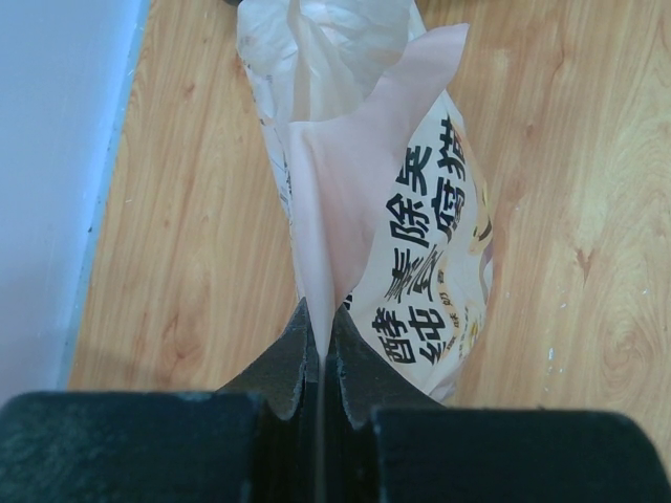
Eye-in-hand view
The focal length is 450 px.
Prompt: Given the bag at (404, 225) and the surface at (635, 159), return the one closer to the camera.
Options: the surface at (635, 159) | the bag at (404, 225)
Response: the bag at (404, 225)

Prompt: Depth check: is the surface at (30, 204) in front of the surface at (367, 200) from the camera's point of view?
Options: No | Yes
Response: No

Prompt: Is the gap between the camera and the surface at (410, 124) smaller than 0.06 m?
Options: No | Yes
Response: No

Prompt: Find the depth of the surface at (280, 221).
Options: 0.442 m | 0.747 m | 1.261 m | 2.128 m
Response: 0.442 m

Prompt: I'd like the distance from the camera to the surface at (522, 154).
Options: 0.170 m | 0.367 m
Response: 0.367 m

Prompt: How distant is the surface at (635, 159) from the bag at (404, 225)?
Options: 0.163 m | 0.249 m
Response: 0.249 m

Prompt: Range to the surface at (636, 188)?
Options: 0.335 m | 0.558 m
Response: 0.335 m

